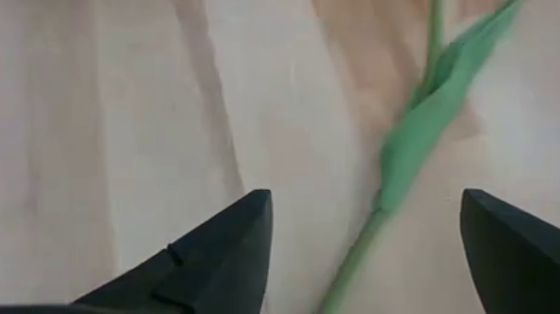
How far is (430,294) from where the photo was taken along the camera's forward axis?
0.14 m

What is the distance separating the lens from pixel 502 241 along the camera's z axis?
81 mm

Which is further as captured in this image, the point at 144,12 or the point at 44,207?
the point at 144,12

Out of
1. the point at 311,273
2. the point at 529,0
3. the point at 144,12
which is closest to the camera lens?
the point at 311,273

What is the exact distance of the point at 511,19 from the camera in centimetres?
16.6

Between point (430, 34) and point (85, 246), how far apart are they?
14.4cm

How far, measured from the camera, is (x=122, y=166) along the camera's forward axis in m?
0.17

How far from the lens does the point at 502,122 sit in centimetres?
15.3

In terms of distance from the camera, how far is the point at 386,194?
0.15 metres

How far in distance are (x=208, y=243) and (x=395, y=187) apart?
0.284ft

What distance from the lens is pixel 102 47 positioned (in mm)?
190

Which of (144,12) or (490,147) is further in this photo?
(144,12)

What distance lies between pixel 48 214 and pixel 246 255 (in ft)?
0.36

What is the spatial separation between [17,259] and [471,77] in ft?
0.55

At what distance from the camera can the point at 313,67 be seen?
17.2 cm

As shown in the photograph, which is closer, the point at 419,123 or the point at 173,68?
the point at 419,123

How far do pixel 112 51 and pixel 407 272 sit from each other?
14.0 cm

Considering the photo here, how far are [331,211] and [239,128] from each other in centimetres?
4.5

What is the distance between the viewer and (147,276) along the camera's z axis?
0.229 ft

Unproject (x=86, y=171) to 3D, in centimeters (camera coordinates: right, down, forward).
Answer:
(-6.7, 0.5, 17.1)

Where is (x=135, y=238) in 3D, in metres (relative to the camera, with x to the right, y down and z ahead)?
(-0.047, 0.027, 0.160)

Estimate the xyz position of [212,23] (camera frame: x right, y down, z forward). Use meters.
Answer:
(-0.026, -0.054, 0.187)

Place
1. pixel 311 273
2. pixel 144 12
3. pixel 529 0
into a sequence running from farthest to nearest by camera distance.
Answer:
pixel 144 12, pixel 529 0, pixel 311 273
